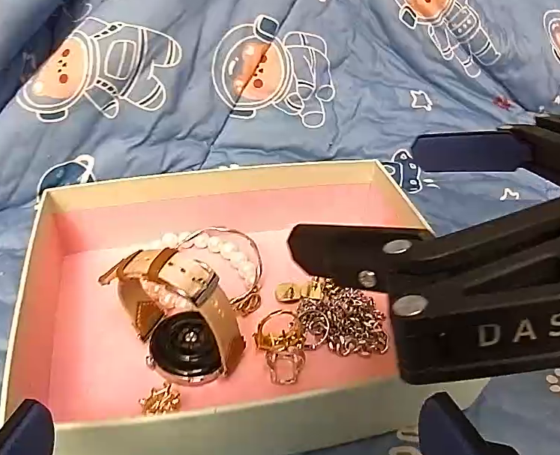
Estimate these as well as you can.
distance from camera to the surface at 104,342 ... 0.213 meters
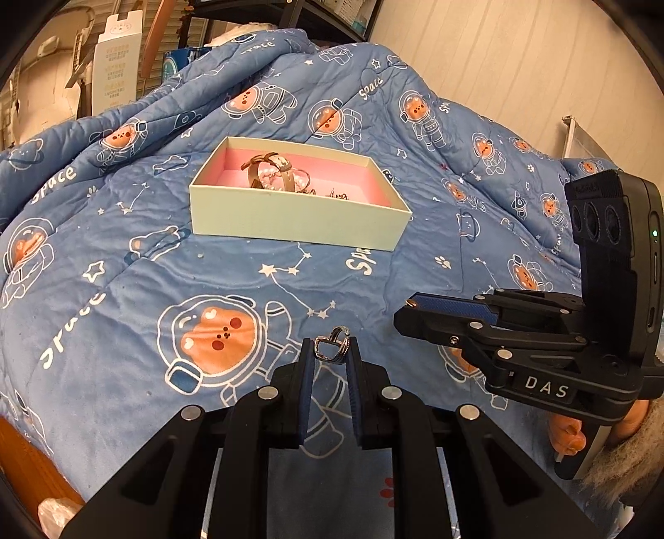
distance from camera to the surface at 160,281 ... 0.156 meters
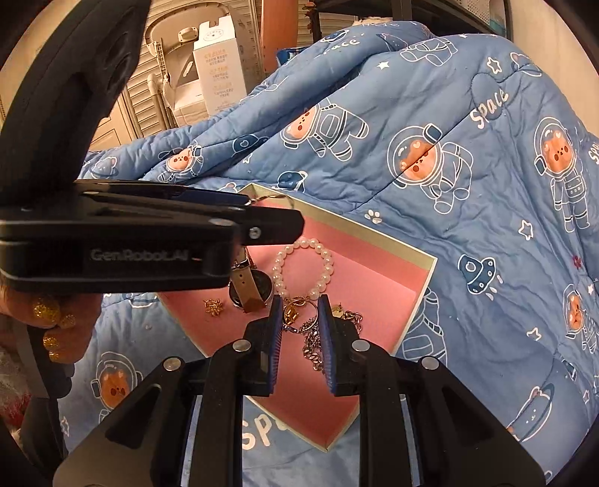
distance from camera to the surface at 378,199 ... 0.257 meters
